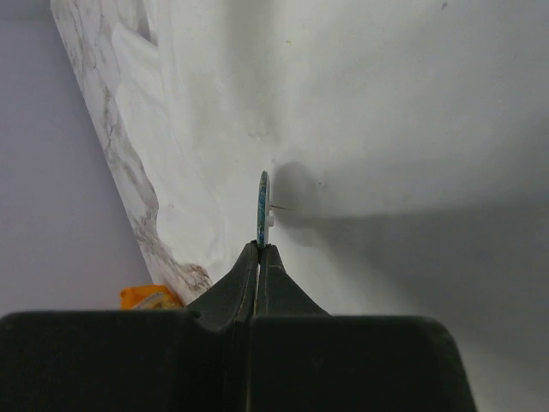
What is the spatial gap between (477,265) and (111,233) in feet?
1.88

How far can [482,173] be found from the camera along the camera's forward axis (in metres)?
0.09

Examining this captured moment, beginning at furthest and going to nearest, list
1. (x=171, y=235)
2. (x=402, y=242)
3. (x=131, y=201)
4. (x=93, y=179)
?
(x=93, y=179)
(x=131, y=201)
(x=171, y=235)
(x=402, y=242)

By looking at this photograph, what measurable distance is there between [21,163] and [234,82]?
51.0 cm

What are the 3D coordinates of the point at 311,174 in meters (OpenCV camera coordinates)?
(0.015, -0.015, 0.142)

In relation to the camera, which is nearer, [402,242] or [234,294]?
[234,294]

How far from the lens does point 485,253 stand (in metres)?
0.10

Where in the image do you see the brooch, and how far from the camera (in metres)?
(263, 206), 0.135 metres

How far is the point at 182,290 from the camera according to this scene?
1.371 feet

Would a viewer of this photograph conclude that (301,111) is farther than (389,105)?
Yes

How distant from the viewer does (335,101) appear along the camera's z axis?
117 millimetres

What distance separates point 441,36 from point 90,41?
40.3 cm

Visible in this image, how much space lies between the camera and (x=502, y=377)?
105 mm

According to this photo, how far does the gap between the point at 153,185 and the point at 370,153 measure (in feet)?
0.93

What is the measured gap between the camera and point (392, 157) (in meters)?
0.11

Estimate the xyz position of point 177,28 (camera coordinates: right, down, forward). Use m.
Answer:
(-0.039, -0.071, 0.131)

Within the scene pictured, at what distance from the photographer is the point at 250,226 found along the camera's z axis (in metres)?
0.20

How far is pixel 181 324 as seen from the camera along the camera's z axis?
37mm
